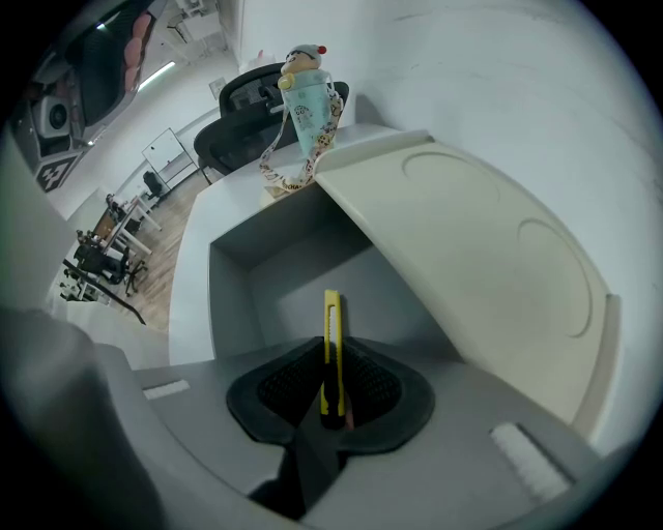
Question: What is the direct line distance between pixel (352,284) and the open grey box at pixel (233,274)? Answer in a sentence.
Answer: Pixel (352,284) and the open grey box at pixel (233,274) sit about 108 millimeters from each other.

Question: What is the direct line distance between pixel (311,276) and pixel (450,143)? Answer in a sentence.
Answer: Pixel (311,276) and pixel (450,143) sit about 397 millimeters from each other.

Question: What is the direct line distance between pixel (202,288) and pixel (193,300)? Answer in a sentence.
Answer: Pixel (202,288) and pixel (193,300) sit about 21 millimeters from each other.

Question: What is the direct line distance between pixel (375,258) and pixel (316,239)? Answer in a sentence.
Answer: Pixel (375,258) and pixel (316,239) sit about 63 millimeters from each other.

